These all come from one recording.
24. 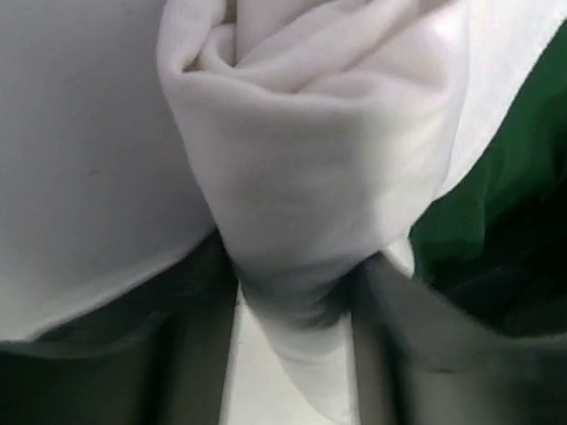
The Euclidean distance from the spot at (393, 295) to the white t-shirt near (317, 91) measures 3.9 cm.
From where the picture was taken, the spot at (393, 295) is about 9.4 cm away.
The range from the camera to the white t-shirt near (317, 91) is 10.2 cm.
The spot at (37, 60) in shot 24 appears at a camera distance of 9.4 cm.
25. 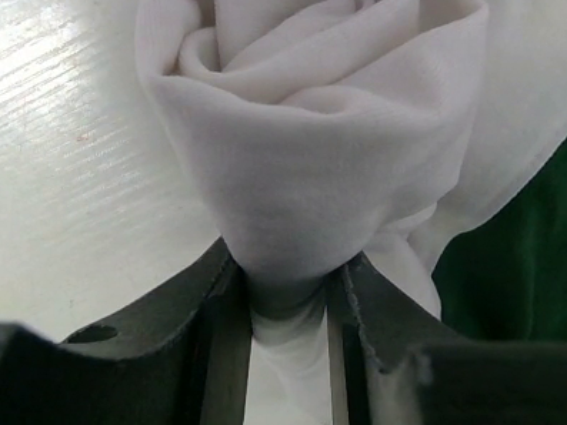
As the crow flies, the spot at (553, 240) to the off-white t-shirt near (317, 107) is 11.5 cm.
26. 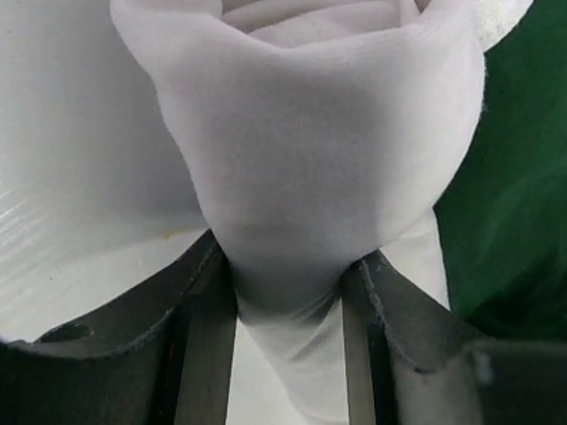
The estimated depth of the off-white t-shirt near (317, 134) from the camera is 11.0 cm.
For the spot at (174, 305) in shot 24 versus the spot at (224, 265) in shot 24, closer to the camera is the spot at (174, 305) in shot 24.
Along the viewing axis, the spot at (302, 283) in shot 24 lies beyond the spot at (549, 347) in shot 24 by 9.6 cm.
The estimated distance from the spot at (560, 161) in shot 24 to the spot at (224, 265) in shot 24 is 16.9 cm.
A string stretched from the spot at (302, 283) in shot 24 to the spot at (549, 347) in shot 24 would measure 9.7 cm.
